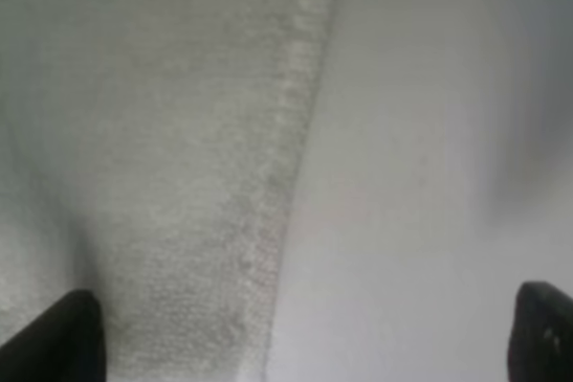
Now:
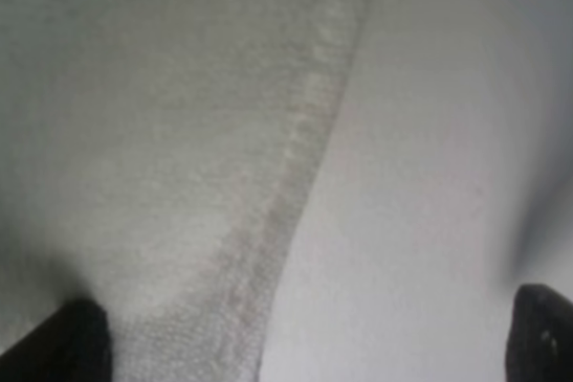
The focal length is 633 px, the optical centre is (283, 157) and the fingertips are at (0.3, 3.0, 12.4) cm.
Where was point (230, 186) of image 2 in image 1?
[228, 152]
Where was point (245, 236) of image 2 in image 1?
[246, 202]
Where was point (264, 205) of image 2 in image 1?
[261, 171]
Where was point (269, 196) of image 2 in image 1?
[265, 162]
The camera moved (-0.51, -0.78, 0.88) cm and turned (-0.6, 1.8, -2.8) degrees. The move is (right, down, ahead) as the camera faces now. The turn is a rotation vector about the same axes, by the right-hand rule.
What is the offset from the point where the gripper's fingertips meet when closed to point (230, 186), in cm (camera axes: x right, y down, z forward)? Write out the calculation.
In image 1: (228, 152)
Lens distortion: small
With the camera's turn undone = (228, 152) rotated by (0.6, -1.8, 2.8) degrees = (208, 142)
Shift in y = 142 - 186 = -44 px
Pixels from centre = 142 - 157 = -15 px
Depth = (focal length * move down - pixels from centre * move ahead) / shift = (633 * (-0.78) - (-15) * 0.88) / (-44) = (-493.74 - (-13.2)) / (-44) = -480.54 / (-44) = 10.9 cm
Right of the camera = (x - centre x) * depth / focal length = (230 - 283) * 10.9 / 633 = -0.9 cm
Down from the camera = (y - centre y) * depth / focal length = (186 - 157) * 10.9 / 633 = 0.5 cm
From the fingertips = (right, down, depth) - fingertips = (-0.9, 0.5, 10.9) - (0.3, 3.0, 12.4) = (-1.2, -2.5, -1.5) cm
Is that point where the fingertips would close? no
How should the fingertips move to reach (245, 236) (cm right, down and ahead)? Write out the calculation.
In image 1: (246, 202)
Lens distortion: small
With the camera's turn undone = (246, 202) rotated by (0.6, -1.8, 2.8) degrees = (224, 193)
Shift in y = 193 - 236 = -43 px
Pixels from centre = 193 - 157 = 36 px
Depth = (focal length * move down - pixels from centre * move ahead) / shift = (633 * (-0.78) - 36 * 0.88) / (-43) = (-493.74 - 31.68) / (-43) = -525.42 / (-43) = 12.2 cm
Right of the camera = (x - centre x) * depth / focal length = (245 - 283) * 12.2 / 633 = -0.7 cm
Down from the camera = (y - centre y) * depth / focal length = (236 - 157) * 12.2 / 633 = 1.5 cm
From the fingertips = (right, down, depth) - fingertips = (-0.7, 1.5, 12.2) - (0.3, 3.0, 12.4) = (-1.0, -1.5, -0.2) cm
Is that point where the fingertips would close? maybe
